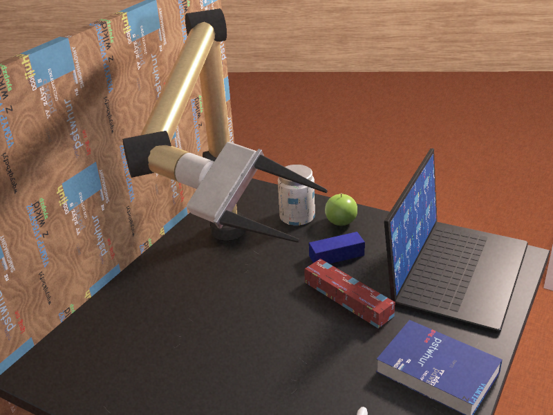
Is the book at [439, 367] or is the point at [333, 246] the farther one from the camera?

the point at [333, 246]

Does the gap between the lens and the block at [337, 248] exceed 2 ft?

yes

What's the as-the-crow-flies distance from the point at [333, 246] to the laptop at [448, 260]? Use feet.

0.8 ft

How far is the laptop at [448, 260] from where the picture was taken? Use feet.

4.6 ft

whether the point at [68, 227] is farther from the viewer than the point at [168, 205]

no

